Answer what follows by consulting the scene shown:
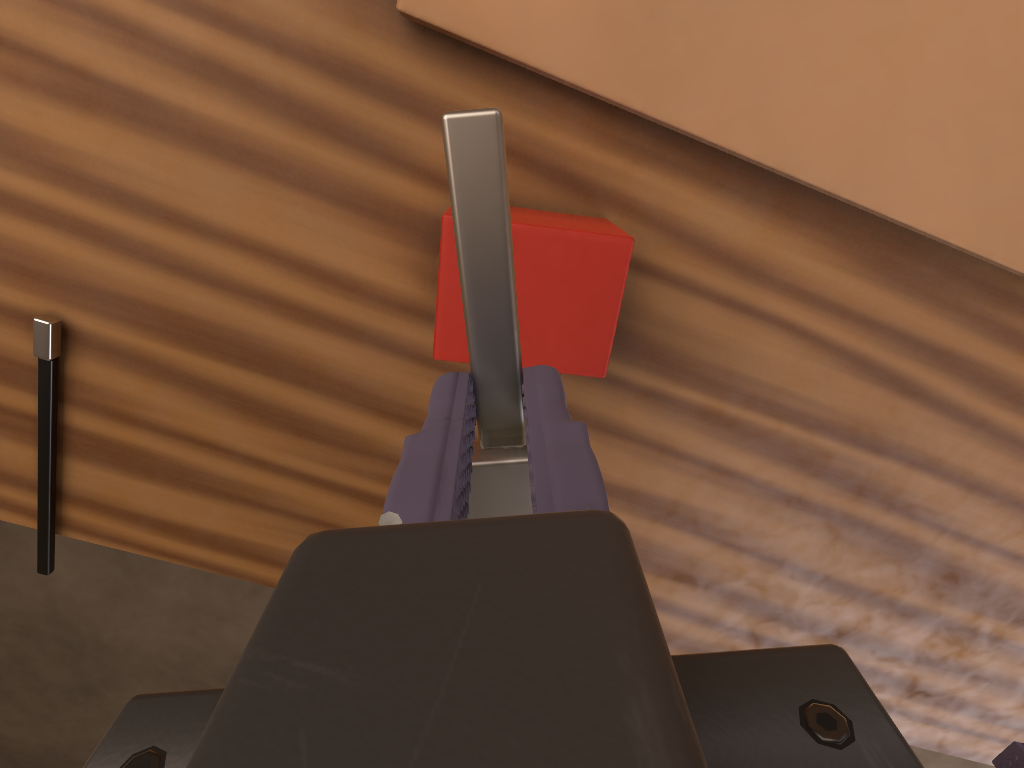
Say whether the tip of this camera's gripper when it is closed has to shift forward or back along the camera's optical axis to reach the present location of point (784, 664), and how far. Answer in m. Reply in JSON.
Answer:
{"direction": "back", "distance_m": 0.111}

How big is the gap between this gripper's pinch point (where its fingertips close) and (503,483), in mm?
30

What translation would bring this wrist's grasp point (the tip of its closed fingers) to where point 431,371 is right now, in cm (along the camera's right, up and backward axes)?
(-5.5, 1.2, -22.1)

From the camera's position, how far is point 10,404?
39.7cm

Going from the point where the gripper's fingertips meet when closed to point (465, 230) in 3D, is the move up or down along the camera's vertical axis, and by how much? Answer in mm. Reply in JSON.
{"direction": "up", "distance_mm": 45}

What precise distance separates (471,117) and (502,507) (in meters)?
0.116

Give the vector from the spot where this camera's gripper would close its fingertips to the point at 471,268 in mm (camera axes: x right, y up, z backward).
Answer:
(-7, 35, 18)

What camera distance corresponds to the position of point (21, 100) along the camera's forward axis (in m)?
0.316

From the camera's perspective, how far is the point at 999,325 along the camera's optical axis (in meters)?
0.381

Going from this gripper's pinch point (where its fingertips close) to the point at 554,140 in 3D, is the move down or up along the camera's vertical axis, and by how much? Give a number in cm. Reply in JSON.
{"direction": "up", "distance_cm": 15.3}

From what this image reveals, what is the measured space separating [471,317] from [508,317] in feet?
0.036

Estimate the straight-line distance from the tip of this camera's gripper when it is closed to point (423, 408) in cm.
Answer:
24.2

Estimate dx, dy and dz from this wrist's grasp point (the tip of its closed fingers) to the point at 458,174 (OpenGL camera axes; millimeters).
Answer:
(-10, 58, 28)

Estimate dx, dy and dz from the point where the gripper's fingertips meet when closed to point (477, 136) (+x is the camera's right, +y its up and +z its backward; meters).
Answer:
(-0.005, 0.066, 0.032)

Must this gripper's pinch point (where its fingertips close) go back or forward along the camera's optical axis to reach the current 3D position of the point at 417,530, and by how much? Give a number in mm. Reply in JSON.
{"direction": "back", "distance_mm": 120}

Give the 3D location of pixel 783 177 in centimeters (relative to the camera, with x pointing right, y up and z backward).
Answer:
(17.2, 13.1, -33.9)

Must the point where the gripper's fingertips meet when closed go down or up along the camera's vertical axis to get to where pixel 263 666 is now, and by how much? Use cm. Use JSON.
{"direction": "down", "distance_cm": 1.7}

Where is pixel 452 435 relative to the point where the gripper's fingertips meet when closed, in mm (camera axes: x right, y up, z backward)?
(-10, -10, 39)

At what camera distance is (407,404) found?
15.77 inches
